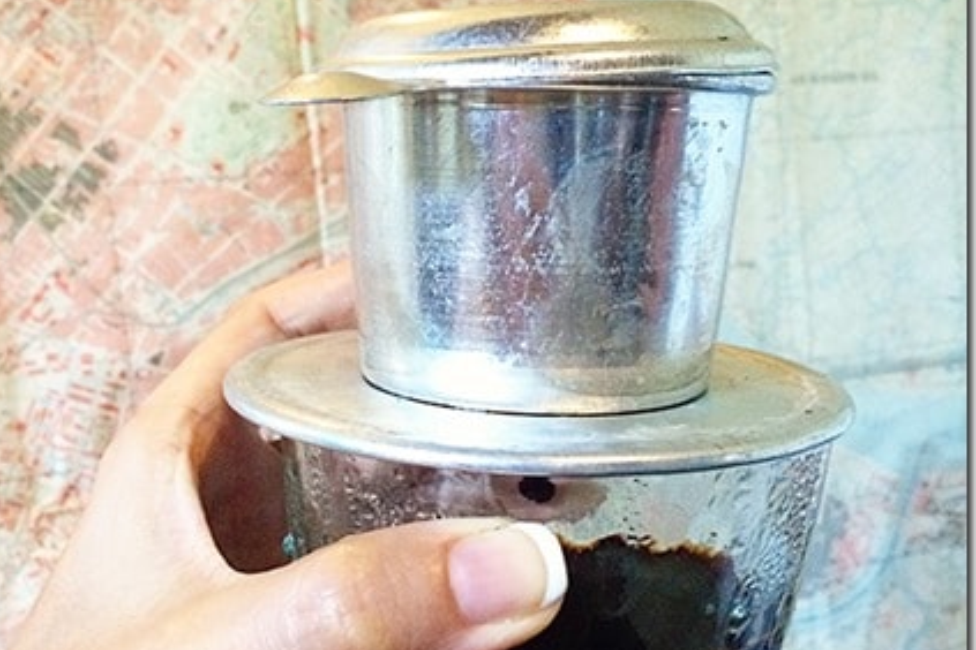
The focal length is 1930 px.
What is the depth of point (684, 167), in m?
0.285
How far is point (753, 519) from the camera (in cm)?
30.2
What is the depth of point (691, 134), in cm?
28.4
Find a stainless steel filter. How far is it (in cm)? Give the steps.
Pixel: (543, 199)
Edge pixels: (418, 397), (667, 1)
Span in pixels = √((667 − 418)² + (397 − 1)²) = 468 px
Physical span ≈ 6.9 cm
Distance from the camera = focal length × physical span ÷ span in pixels = 1930 × 6.9 ÷ 468 = 28.5 cm
